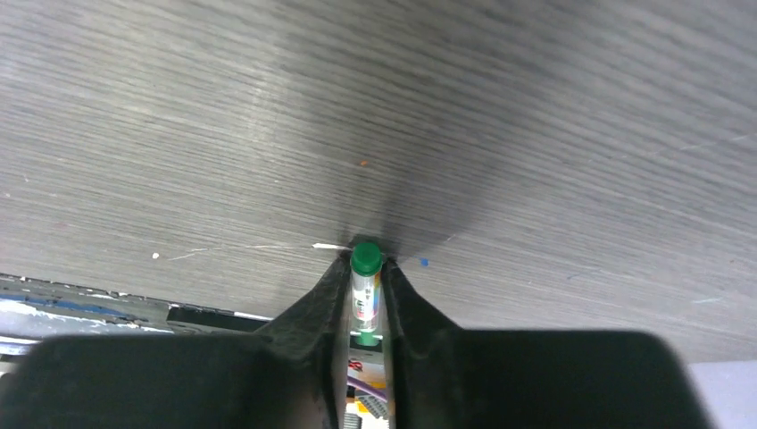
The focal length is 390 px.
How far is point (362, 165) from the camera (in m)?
0.09
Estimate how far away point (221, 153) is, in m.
0.09
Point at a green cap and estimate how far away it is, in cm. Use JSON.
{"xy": [366, 261], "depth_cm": 12.9}
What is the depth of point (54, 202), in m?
0.12
